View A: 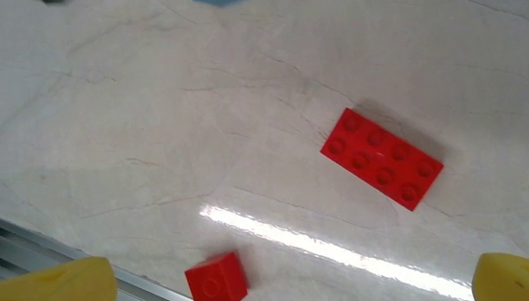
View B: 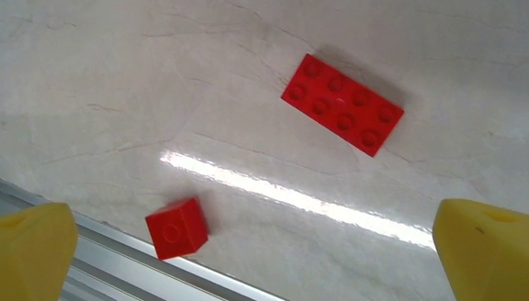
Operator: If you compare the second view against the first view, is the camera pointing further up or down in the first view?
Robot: up
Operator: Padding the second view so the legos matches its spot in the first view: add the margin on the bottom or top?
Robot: top
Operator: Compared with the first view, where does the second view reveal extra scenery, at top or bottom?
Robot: bottom
